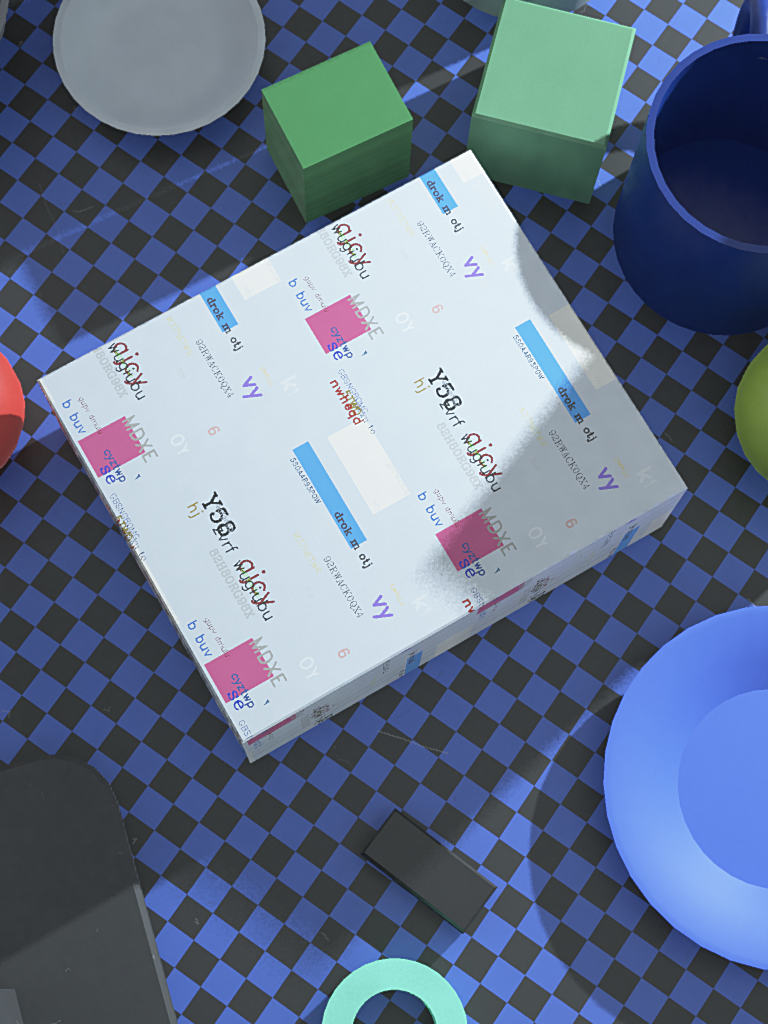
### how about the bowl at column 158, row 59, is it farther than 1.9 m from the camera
No

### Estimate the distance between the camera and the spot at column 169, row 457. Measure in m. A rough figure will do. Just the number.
0.69

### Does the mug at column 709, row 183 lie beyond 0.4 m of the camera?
Yes

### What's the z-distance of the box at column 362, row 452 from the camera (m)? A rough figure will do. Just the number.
0.70

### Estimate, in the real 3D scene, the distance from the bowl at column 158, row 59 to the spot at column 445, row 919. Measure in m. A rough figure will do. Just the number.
0.38

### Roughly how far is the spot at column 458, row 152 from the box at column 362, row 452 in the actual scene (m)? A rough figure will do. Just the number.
0.17

